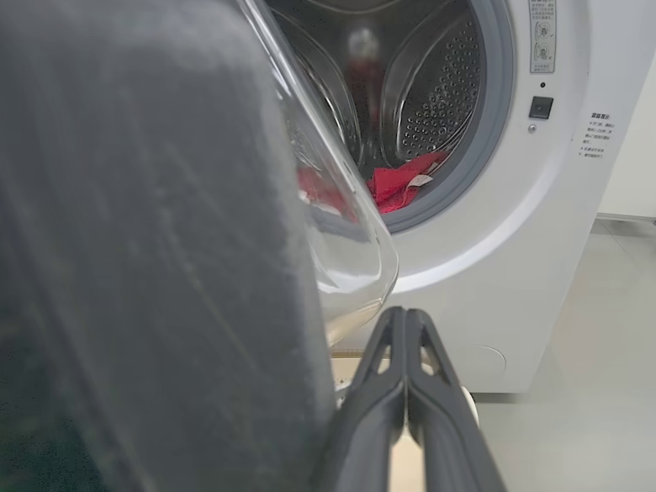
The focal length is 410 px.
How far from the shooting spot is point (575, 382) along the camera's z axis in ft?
1.99

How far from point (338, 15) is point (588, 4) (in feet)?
1.40

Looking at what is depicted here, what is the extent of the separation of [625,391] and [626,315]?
218mm

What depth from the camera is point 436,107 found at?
28.33 inches

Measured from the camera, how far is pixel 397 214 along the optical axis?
452mm

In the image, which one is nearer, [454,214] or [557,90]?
[557,90]

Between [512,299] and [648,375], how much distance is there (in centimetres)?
38.3

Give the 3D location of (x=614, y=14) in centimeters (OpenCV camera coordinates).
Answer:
(23.6, -19.6, 31.2)

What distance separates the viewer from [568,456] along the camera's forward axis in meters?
0.50

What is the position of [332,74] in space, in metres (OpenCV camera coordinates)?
(0.011, -0.277, 0.698)

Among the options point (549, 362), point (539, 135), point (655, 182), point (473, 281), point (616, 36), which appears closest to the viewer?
point (616, 36)

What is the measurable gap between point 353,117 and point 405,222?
1.123 ft

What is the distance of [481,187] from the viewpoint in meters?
0.42

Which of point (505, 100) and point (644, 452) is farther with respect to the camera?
point (644, 452)

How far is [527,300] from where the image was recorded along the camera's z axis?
1.555 feet

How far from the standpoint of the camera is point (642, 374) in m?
0.61

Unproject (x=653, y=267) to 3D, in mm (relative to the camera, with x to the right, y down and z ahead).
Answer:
(791, 46, 868)

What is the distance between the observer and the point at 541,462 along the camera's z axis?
497 millimetres

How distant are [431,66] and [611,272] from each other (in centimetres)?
62.5

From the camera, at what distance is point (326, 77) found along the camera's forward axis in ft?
2.31

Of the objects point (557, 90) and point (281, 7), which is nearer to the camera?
point (557, 90)

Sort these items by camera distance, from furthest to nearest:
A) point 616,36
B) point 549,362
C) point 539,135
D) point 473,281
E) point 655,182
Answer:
1. point 655,182
2. point 549,362
3. point 473,281
4. point 539,135
5. point 616,36

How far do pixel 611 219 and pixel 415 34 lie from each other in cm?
72.1
